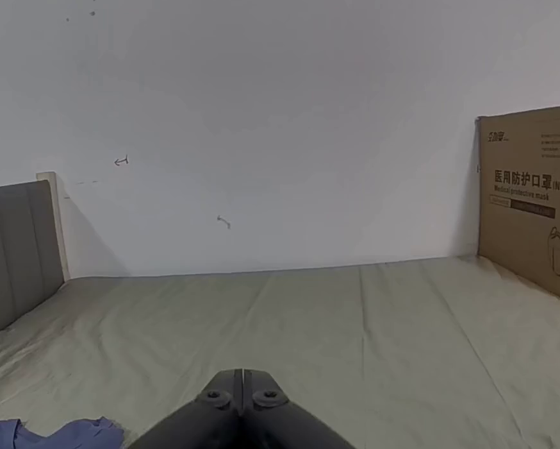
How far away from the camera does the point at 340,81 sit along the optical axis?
3.653 ft

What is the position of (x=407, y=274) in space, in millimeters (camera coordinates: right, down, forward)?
(387, 152, 1058)

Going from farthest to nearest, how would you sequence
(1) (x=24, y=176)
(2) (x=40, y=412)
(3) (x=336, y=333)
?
1. (1) (x=24, y=176)
2. (3) (x=336, y=333)
3. (2) (x=40, y=412)

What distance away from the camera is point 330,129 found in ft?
3.742

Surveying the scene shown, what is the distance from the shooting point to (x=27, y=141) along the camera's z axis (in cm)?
106.7

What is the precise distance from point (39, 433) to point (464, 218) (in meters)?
1.351

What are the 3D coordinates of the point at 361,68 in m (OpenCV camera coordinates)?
(0.274, -0.508, 1.108)

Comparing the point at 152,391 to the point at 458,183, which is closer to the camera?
the point at 152,391

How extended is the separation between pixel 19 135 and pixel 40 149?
10.9 cm

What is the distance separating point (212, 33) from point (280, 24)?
223mm

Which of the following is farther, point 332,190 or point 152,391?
point 332,190

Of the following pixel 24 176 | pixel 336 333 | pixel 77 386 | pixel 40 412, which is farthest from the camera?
pixel 24 176

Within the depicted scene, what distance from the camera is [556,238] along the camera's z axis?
0.815 m

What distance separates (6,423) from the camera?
0.390 meters

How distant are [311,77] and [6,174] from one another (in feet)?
3.774

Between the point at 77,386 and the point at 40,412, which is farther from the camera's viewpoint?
the point at 77,386

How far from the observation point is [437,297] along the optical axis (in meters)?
0.870

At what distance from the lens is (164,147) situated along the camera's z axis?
3.669ft

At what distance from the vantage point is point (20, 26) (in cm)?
97.9

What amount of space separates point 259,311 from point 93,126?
82.3 centimetres

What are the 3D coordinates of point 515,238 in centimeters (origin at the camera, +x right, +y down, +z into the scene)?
(75.0, 4.9, 100.9)

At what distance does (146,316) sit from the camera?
2.726ft

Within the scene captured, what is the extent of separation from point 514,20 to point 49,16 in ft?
5.747
